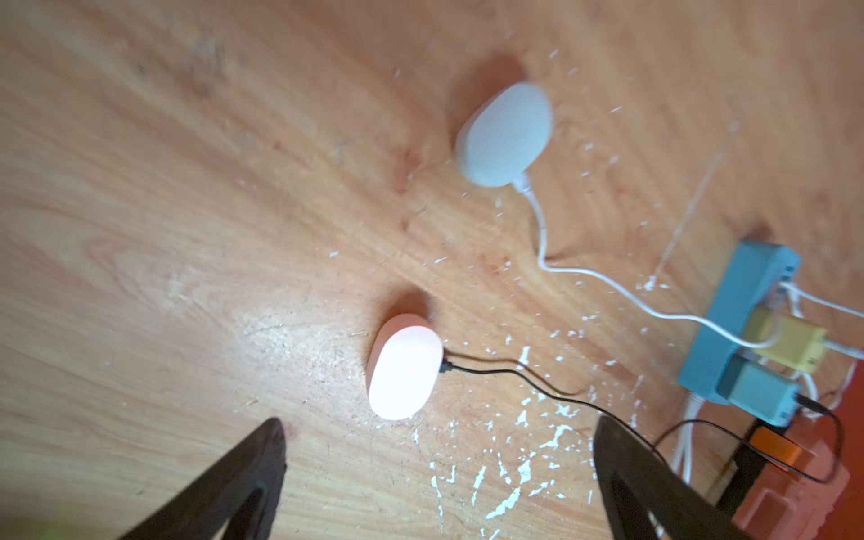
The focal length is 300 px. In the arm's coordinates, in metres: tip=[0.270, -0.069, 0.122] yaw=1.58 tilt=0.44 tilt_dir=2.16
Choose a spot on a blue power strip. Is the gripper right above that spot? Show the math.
Blue power strip: at (763, 265)
Going straight down, the gripper lands at: (375, 308)
Gap right in the picture ≈ 0.369 m
Gap up in the picture ≈ -0.003 m
Picture right, in the arm's axes = (cos(yaw), sin(yaw)) = (cos(1.58), sin(1.58)) = (-0.009, 1.000)
Picture up, in the arm's axes = (-sin(yaw), cos(yaw)) = (-1.000, -0.009)
Move = gap right × picture right + gap up × picture up = 0.369 × (-0.009, 1.000) + (-0.003) × (-1.000, -0.009) = (0.000, 0.369) m
New position = tip + move = (0.270, -0.069) + (0.000, 0.369) = (0.270, 0.300) m
Length of the move = √(0.000² + 0.369²) = 0.369 m
Lined up (within 0.02 m)? 0.369 ≥ 0.02, so no
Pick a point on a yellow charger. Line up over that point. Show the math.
Yellow charger: at (796, 342)
Going straight down, the gripper lands at: (375, 308)
Gap right in the picture ≈ 0.347 m
Gap up in the picture ≈ -0.056 m
Picture right, in the arm's axes = (cos(yaw), sin(yaw)) = (cos(1.58), sin(1.58)) = (-0.009, 1.000)
Picture up, in the arm's axes = (-sin(yaw), cos(yaw)) = (-1.000, -0.009)
Move = gap right × picture right + gap up × picture up = 0.347 × (-0.009, 1.000) + (-0.056) × (-1.000, -0.009) = (0.053, 0.348) m
New position = tip + move = (0.270, -0.069) + (0.053, 0.348) = (0.323, 0.279) m
Length of the move = √(0.053² + 0.348²) = 0.352 m
Lined up to begin with (within 0.02 m)? 0.352 ≥ 0.02, so no
